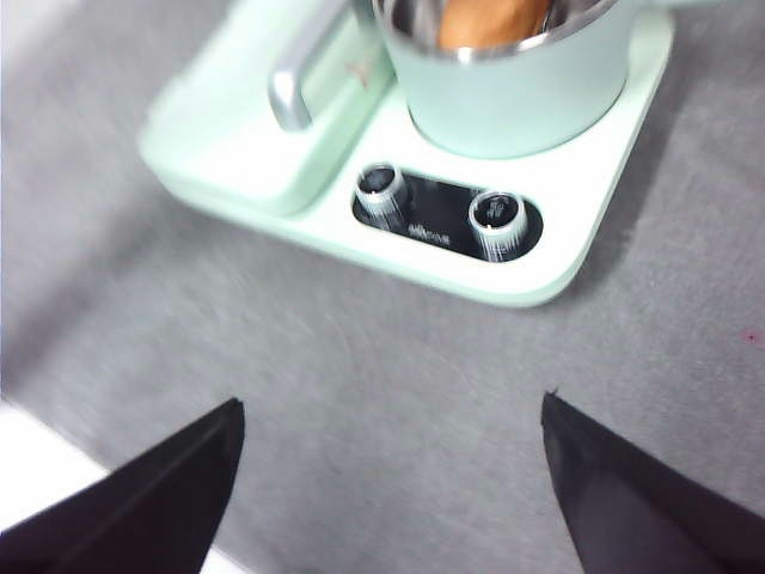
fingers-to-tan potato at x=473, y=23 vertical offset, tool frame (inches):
up 3.9
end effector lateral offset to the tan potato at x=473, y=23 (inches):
right 1.8
